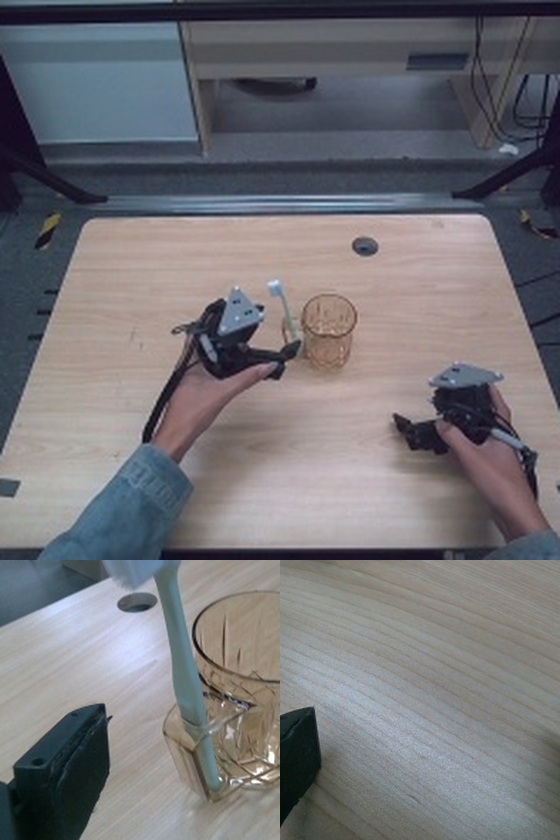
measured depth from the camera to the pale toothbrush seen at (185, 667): 4.4 inches.
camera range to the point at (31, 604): 66.5 inches.
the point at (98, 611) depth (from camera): 15.1 inches.
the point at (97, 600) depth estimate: 15.9 inches.
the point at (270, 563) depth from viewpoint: 16.2 inches.
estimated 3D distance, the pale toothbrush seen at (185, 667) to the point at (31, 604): 68.6 inches.
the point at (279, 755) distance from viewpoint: 6.5 inches.
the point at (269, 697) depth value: 5.0 inches.
